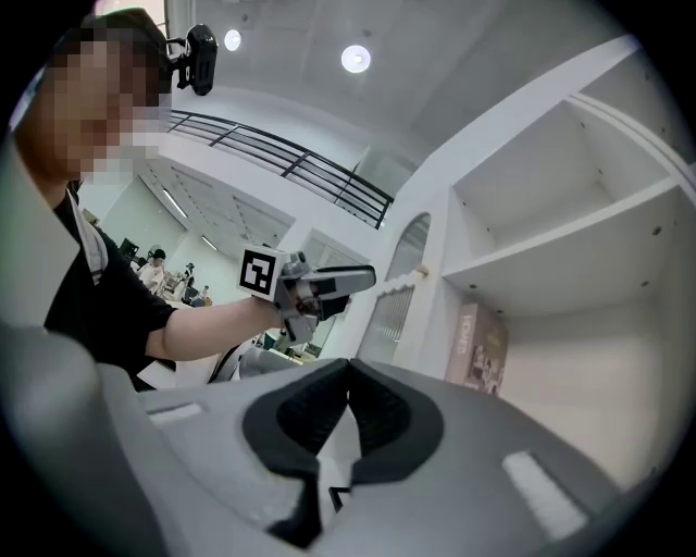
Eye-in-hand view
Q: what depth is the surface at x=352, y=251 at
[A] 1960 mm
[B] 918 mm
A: [A] 1960 mm
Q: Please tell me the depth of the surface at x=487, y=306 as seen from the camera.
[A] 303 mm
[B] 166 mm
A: [A] 303 mm
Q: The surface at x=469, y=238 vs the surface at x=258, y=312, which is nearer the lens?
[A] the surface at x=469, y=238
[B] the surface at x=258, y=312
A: [B] the surface at x=258, y=312
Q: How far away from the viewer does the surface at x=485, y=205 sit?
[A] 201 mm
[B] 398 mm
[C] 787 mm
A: [B] 398 mm
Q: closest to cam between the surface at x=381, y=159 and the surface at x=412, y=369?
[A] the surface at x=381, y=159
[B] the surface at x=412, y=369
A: [B] the surface at x=412, y=369
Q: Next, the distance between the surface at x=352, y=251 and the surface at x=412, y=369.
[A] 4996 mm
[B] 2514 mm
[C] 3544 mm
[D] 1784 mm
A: [D] 1784 mm
